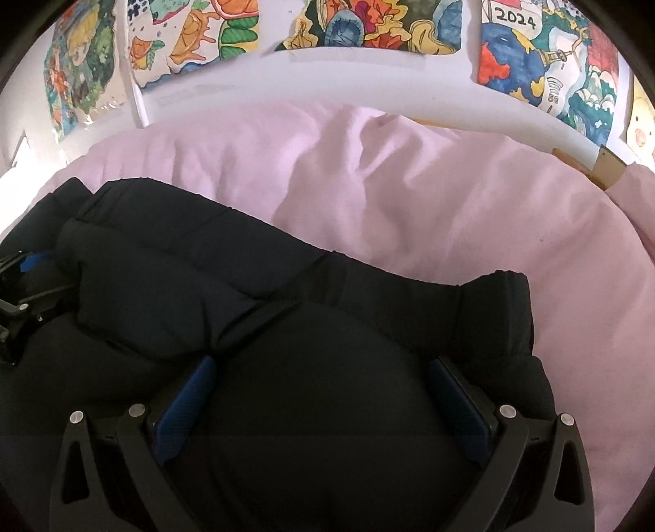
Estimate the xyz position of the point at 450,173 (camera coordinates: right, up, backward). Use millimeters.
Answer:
(79, 68, -131)

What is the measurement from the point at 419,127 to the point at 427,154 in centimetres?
4.9

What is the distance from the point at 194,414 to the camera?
78 mm

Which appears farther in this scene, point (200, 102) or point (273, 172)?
point (200, 102)

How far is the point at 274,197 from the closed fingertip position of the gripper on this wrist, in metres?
0.103

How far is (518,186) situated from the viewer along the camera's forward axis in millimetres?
109

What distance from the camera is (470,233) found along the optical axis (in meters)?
0.104

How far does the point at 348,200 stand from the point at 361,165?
0.039m

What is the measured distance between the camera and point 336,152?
0.173 meters

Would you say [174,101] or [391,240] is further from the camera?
[174,101]

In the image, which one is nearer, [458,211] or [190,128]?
[458,211]

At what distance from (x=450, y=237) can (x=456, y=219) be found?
0.012 m

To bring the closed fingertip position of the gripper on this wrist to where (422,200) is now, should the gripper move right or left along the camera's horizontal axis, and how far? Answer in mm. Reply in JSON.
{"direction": "right", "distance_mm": 54}

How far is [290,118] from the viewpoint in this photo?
0.213 metres

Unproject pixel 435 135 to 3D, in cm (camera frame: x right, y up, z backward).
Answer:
(9.2, 12.2, -16.6)

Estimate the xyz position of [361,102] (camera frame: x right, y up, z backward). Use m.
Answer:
(0.049, 0.235, -0.262)

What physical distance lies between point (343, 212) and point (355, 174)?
0.037 m

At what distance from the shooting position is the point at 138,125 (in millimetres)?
321

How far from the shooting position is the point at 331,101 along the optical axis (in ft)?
0.886

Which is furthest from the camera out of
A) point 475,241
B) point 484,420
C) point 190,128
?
point 190,128

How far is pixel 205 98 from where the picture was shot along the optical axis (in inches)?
11.18

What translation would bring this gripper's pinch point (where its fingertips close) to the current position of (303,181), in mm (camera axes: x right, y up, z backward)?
(-15, 105, -30)

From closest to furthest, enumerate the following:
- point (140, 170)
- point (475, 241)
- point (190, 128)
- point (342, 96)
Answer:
point (475, 241)
point (140, 170)
point (190, 128)
point (342, 96)

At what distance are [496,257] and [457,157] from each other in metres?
0.094

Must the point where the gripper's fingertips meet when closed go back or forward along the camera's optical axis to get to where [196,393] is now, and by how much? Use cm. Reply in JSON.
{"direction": "back", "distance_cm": 4.5}

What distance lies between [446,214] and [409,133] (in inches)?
3.96

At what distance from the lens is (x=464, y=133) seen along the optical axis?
6.90 inches
